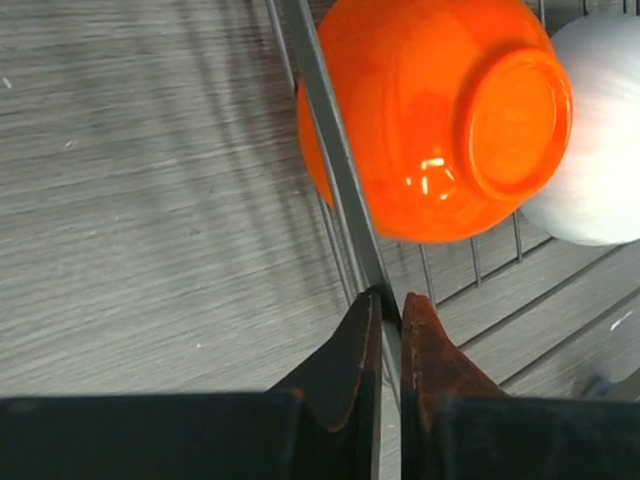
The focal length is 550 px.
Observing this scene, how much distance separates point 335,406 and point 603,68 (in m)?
0.210

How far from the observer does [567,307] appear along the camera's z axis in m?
0.362

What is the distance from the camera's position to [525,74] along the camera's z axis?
6.82 inches

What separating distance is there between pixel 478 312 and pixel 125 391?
19.3 cm

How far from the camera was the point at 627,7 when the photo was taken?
0.302 m

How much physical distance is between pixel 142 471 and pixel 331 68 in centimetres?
16.5

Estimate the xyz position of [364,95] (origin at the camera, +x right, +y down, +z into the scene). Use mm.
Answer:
(15, -46, 175)

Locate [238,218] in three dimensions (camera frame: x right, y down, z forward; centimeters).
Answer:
(-3.3, -0.9, 23.7)

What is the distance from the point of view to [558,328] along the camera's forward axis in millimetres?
365

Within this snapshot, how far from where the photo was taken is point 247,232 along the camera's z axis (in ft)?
0.790

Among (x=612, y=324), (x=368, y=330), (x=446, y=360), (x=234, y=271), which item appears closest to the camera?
(x=446, y=360)

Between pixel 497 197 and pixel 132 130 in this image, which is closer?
pixel 497 197

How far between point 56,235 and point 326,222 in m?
0.106

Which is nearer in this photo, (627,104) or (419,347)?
(419,347)

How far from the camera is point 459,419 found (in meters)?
0.039

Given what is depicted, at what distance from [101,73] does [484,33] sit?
0.425ft

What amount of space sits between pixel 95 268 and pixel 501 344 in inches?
9.45

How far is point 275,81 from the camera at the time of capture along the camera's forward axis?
225 mm

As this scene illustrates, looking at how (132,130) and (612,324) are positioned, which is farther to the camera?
(612,324)

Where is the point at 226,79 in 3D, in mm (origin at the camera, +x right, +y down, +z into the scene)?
(-35, -61, 217)

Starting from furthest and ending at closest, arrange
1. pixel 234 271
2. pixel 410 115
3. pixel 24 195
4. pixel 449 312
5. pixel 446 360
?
pixel 449 312 > pixel 234 271 > pixel 24 195 > pixel 410 115 > pixel 446 360

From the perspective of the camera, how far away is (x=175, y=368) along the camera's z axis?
246 mm

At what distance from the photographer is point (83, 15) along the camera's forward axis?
0.627 ft
